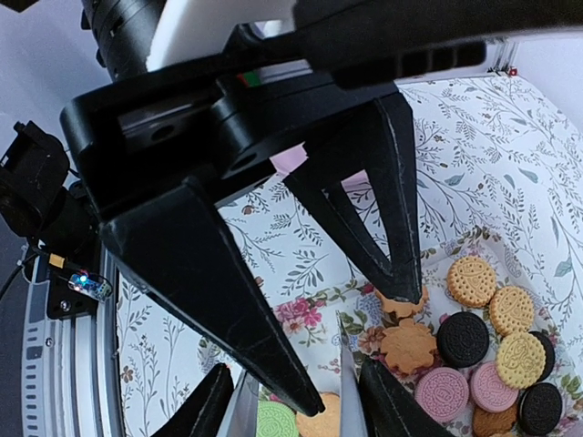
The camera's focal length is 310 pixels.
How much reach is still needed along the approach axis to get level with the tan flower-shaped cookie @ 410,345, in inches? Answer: Around 3.4 in
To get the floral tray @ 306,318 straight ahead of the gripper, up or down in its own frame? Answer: Down
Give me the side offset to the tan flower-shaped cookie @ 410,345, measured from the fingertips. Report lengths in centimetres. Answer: 8.8 cm right
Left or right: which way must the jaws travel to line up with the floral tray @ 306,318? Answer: Right
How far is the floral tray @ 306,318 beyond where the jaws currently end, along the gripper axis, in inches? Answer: Around 5.0 in
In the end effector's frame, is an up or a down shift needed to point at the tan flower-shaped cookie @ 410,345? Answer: Down
